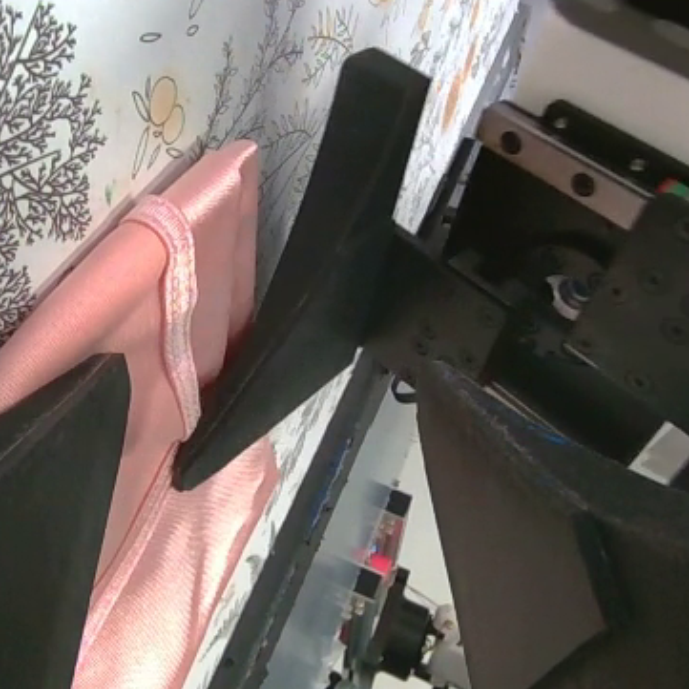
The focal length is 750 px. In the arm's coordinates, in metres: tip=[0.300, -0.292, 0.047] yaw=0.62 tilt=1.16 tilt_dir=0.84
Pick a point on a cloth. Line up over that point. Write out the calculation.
Cloth: at (163, 294)
Spot straight below the gripper: (157, 338)
Error right in the picture: about 0.002 m
Error up in the picture: about 0.011 m
Picture right, in the arm's axes = (cos(yaw), sin(yaw)) = (cos(0.62), sin(0.62)) = (0.814, 0.581)
Picture up, in the arm's axes = (-sin(yaw), cos(yaw)) = (-0.581, 0.814)
Move = error right * picture right + error up * picture up = 0.002 * (0.814, 0.581) + 0.011 * (-0.581, 0.814) = (-0.005, 0.010) m
New position = tip + move = (0.300, -0.292) + (-0.005, 0.010) = (0.295, -0.282) m
Length of the move = sqrt((-0.005)^2 + 0.010^2) = 0.011 m
Lined up already (within 0.02 m)? 0.011 < 0.02, so yes
